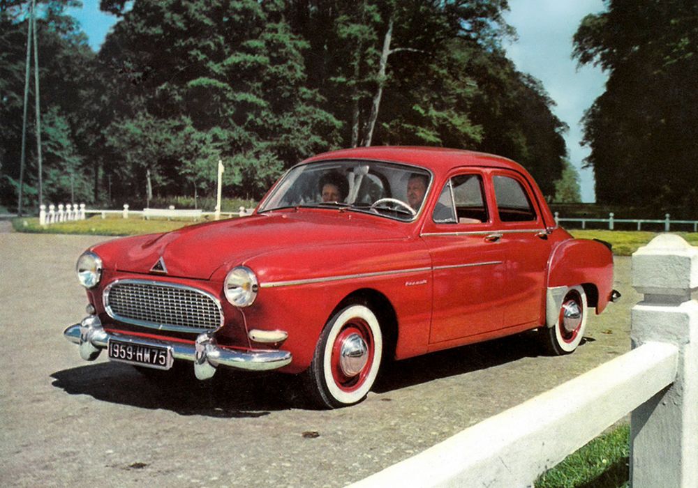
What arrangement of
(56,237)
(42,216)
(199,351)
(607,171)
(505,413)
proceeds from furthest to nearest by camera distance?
(607,171), (42,216), (56,237), (199,351), (505,413)

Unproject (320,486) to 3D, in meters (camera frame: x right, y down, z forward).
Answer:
(-0.13, 1.13, 4.07)

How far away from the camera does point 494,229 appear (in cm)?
703

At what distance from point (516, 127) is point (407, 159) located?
49.8 meters

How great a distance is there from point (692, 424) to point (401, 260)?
2948mm

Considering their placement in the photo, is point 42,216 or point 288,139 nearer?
point 42,216

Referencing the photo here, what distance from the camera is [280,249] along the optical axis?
546 cm

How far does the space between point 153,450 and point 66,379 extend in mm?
2193

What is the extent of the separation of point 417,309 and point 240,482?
90.6 inches

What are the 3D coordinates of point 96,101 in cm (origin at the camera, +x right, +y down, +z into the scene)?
(-1852, -1047, 6425)

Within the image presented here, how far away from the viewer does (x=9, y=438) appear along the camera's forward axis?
15.9ft

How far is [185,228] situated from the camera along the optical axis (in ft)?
20.9

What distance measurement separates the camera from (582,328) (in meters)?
8.11

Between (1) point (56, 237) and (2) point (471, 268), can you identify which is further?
(1) point (56, 237)

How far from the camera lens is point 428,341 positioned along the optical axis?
6.23m

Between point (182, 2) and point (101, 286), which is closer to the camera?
point (101, 286)

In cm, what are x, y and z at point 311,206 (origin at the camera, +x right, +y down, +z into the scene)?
(-29, -30, 688)

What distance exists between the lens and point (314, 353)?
543 cm

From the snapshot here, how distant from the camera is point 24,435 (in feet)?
16.2

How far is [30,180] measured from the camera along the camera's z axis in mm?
69938

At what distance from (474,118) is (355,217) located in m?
46.5

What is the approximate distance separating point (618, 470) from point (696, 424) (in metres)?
1.04

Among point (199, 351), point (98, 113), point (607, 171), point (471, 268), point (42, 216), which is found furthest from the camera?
point (98, 113)
